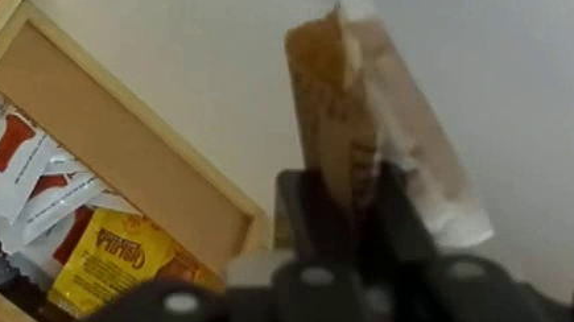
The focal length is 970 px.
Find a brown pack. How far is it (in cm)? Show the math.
Location: (335, 116)
Endpoints: (307, 169), (429, 104)
Size in pixels = sqrt((429 - 307)**2 + (169 - 104)**2) = 138 px
Physical size ~ 2.3 cm
Distance = focal length * physical size / size in pixels = 970 * 2.3 / 138 = 16.2 cm
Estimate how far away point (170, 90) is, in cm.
45.6
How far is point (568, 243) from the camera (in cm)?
44.0
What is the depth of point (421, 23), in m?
0.386
